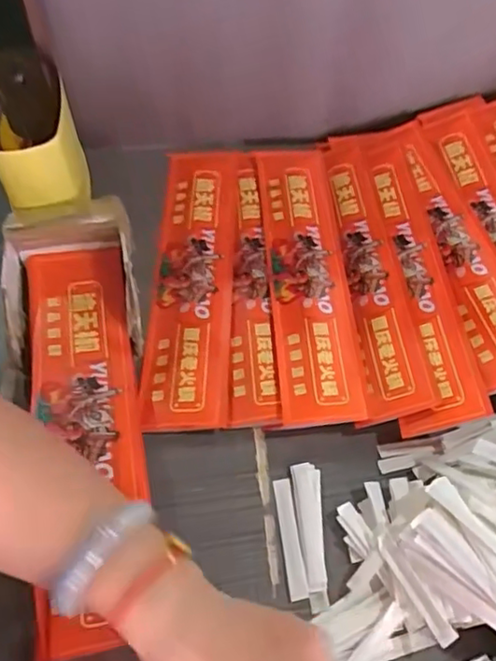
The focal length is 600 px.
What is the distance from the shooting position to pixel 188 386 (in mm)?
513

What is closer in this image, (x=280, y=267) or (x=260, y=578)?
(x=260, y=578)

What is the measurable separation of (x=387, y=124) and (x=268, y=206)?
0.186 metres

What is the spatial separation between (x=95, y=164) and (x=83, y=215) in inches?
7.44

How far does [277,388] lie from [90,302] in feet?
0.596

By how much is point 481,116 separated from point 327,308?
0.294 metres

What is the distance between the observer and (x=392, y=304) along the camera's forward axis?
530 mm

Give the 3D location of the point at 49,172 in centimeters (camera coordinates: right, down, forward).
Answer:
(-16.4, -13.2, 53.4)

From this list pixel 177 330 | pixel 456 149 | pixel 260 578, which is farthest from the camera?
pixel 456 149

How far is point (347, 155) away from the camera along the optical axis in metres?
0.661

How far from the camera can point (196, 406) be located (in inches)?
19.79

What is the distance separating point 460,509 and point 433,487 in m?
0.026

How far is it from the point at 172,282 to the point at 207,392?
12.7 cm

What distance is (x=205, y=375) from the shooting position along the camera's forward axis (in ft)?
1.700

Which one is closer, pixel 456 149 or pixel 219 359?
pixel 219 359

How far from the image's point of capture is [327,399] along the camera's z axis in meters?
0.487

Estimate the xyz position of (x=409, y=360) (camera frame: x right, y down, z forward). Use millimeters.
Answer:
(138, 26, 493)

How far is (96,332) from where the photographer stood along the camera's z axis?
0.526 metres

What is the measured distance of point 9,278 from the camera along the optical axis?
1.765 ft

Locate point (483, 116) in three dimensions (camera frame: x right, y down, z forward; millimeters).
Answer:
(256, -233, 632)

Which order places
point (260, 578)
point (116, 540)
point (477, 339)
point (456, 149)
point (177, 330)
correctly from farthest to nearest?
point (456, 149), point (177, 330), point (477, 339), point (260, 578), point (116, 540)

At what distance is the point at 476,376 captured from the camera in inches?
18.59

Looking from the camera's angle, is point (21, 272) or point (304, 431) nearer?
point (304, 431)
